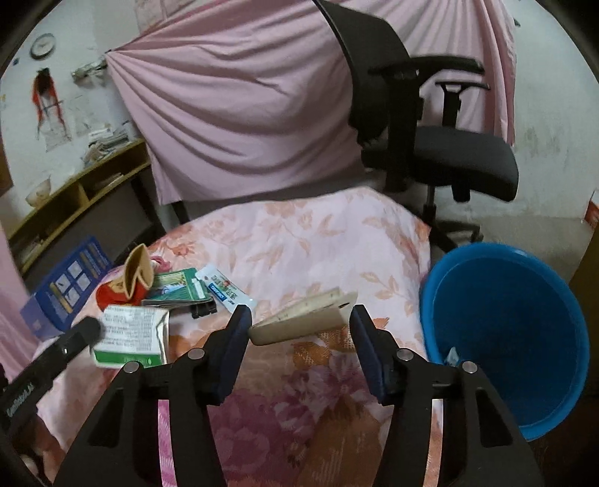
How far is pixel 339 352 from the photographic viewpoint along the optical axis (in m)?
0.136

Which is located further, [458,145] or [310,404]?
[458,145]

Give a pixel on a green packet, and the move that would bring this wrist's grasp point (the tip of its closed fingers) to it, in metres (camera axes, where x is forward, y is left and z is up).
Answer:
(180, 287), offset (0.077, 0.117, 0.000)

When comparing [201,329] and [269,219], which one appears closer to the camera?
[201,329]

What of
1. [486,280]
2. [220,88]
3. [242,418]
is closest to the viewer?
[242,418]

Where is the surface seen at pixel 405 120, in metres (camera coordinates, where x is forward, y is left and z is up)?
(0.354, -0.208, 0.249)

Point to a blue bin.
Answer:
(502, 337)

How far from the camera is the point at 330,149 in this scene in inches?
35.24

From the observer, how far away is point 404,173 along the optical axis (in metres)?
0.435

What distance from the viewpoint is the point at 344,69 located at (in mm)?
672

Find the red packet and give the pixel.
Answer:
(124, 290)

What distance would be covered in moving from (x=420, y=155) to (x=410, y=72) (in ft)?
0.583

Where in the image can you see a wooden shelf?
(75,195)

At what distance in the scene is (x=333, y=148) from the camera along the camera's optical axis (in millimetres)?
891

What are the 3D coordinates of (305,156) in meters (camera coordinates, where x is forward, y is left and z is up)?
(0.932, -0.037, 0.405)

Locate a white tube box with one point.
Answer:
[227,292]

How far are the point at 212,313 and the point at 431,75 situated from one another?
482 mm

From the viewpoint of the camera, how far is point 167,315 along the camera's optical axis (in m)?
0.147

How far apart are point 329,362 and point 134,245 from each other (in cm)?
151.8

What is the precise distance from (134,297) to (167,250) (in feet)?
0.409

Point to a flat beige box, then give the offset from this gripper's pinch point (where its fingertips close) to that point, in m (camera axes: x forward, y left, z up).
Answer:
[305, 318], offset (-0.013, -0.004, 0.001)

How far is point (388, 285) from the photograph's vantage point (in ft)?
0.548

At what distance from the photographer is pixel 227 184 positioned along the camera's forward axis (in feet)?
3.447
